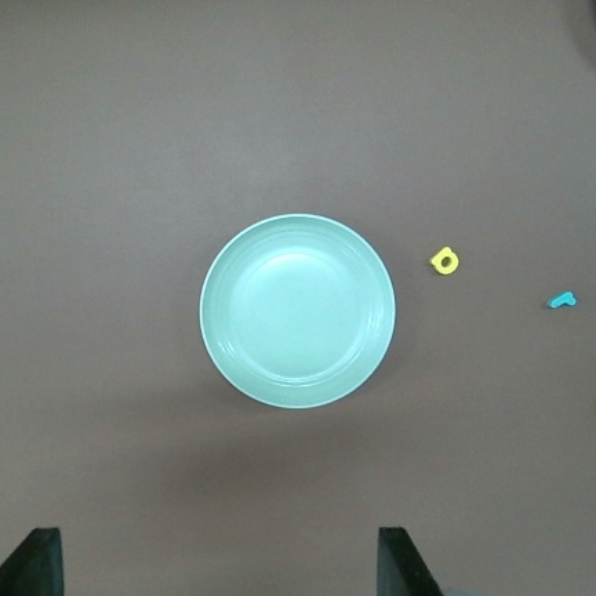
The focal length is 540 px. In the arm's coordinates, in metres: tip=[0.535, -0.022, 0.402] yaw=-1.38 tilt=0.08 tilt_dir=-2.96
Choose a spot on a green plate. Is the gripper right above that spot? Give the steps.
Green plate: at (298, 312)
Going straight down, the gripper lands at: (245, 331)
Offset right in the picture ~ 0.057 m
Offset up in the picture ~ 0.019 m
Picture right, in the arm's axes = (cos(yaw), sin(yaw)) = (cos(-1.38), sin(-1.38)) = (0.190, -0.982)
Picture up, in the arm's axes = (-sin(yaw), cos(yaw)) = (0.982, 0.190)
Move = offset right * picture right + offset up * picture up = 0.057 * (0.190, -0.982) + 0.019 * (0.982, 0.190) = (0.029, -0.052) m
Goal = tip + move = (0.535, -0.022) + (0.029, -0.052) = (0.564, -0.074) m
Distance to move = sqrt(0.029**2 + (-0.052)**2) = 0.060 m
Lined up (within 0.02 m)? 0.060 >= 0.02, so no
